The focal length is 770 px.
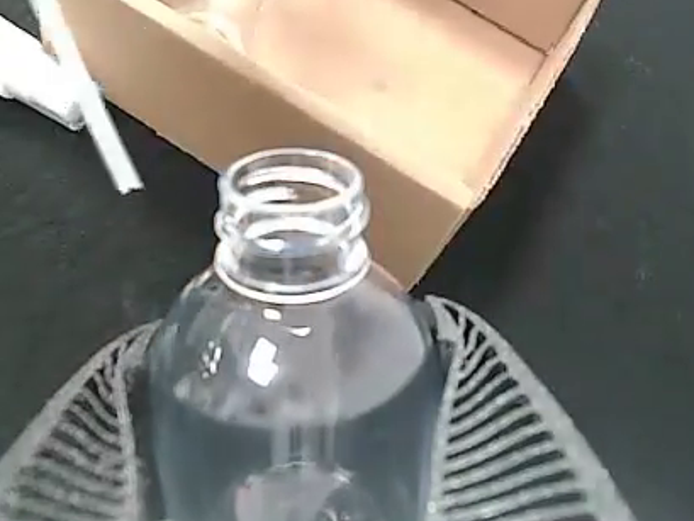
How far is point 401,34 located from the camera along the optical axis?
1.000 ft

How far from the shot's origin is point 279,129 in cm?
22.0

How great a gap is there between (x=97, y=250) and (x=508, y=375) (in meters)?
0.159

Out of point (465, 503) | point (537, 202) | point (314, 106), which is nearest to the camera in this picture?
point (465, 503)

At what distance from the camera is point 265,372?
0.104 metres

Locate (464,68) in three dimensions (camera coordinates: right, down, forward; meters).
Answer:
(0.047, -0.076, 0.304)

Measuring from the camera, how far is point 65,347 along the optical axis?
21.4 cm

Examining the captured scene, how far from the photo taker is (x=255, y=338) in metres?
0.105

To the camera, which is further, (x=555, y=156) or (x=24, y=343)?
(x=555, y=156)

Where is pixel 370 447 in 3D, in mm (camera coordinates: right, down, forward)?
(3, 25, 107)

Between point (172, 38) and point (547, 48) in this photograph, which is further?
point (547, 48)

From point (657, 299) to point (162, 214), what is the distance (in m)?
0.170

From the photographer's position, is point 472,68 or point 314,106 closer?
point 314,106

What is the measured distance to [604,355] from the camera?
254mm

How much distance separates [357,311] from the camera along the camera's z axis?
108 mm

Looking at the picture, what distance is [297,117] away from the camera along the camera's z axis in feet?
0.699

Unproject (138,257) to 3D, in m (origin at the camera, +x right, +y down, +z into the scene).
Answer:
(-0.063, -0.001, 0.231)

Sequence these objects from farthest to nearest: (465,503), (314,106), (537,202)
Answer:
(537,202) → (314,106) → (465,503)

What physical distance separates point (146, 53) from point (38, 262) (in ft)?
0.227

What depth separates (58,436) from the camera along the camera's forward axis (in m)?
0.097

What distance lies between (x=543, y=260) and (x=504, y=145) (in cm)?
4.5

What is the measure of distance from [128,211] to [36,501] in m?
0.159

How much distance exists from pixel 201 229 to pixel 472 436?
0.528 feet
